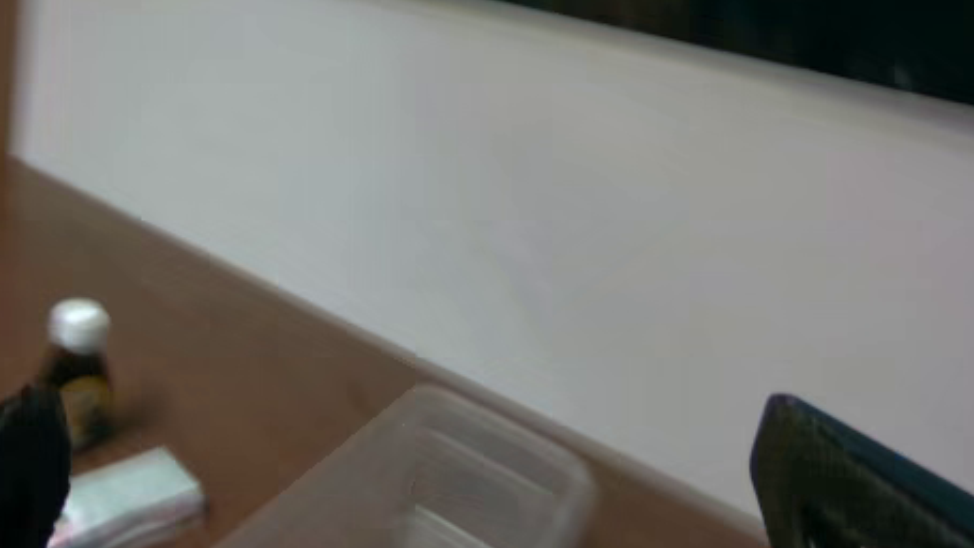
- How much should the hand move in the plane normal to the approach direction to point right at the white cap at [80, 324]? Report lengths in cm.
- 22.5 cm left, 20.5 cm down
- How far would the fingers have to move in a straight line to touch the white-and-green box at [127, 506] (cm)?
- about 41.2 cm
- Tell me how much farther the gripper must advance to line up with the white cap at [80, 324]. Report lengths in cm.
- about 31.6 cm
